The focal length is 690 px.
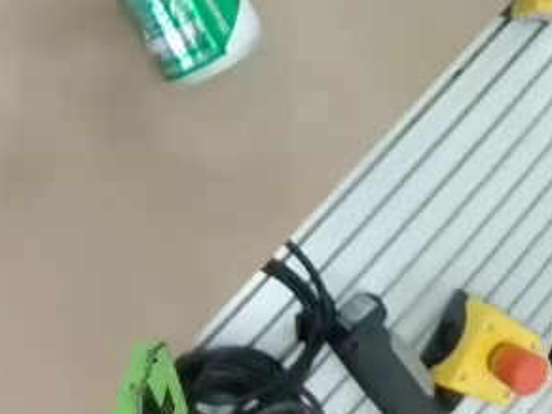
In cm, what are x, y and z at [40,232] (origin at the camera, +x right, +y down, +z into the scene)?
(-11.9, 1.4, 33.4)

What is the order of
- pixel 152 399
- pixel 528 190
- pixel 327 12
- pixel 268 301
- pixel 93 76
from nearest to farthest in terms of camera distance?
pixel 152 399
pixel 93 76
pixel 327 12
pixel 268 301
pixel 528 190

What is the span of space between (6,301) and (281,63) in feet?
0.623

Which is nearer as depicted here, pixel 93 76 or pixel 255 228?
pixel 93 76

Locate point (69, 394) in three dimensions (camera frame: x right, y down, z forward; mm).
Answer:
(-114, 102, 358)

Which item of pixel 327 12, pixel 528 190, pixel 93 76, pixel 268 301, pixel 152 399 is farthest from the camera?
pixel 528 190

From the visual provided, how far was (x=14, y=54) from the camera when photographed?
0.311 metres

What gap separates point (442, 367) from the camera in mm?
569

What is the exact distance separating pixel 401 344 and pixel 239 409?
141mm

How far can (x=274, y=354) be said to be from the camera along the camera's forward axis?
54.9 centimetres

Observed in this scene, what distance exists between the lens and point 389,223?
1.846 ft

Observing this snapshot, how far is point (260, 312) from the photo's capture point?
1.761ft

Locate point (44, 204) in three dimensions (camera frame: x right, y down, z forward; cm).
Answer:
(-11.6, 0.0, 33.2)

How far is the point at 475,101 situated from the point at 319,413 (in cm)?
29.0

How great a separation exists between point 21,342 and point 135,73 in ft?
0.498

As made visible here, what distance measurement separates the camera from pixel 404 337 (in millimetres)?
590

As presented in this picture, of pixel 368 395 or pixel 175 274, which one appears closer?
pixel 175 274

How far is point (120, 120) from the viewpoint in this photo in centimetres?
33.6

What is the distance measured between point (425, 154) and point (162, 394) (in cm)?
45.4

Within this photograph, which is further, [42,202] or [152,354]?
[42,202]

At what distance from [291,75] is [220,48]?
0.074 metres

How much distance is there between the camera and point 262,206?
0.372 metres

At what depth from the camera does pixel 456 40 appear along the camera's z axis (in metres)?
0.391
